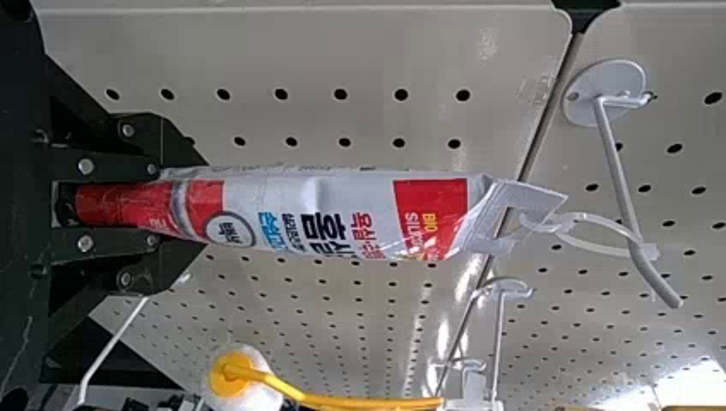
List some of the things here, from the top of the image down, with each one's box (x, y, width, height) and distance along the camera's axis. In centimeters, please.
- white metal hook: [563, 60, 120, 248]; 16.4 cm
- white metal hook: [450, 356, 36, 43]; 42.0 cm

